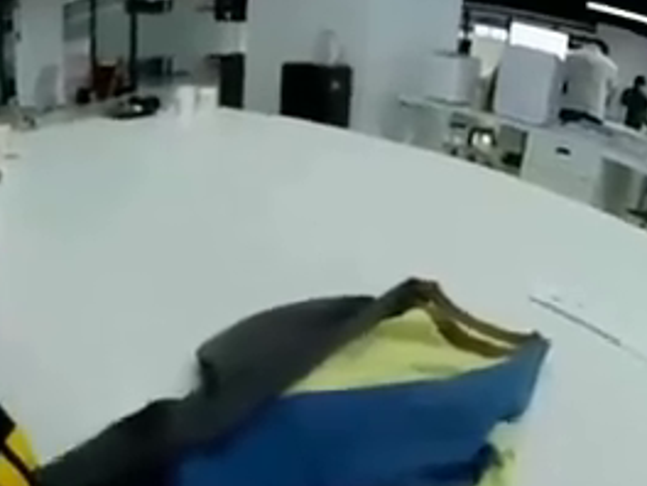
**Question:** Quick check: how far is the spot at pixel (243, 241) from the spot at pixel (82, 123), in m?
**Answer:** ~1.25 meters

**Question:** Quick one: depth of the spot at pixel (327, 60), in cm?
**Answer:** ~301 centimeters

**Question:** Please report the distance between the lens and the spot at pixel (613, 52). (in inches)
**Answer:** ~224 inches

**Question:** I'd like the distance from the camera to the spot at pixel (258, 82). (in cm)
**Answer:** ~341 centimeters

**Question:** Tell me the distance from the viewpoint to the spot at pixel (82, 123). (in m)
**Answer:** ~1.60 meters

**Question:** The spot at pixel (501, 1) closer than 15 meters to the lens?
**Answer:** yes

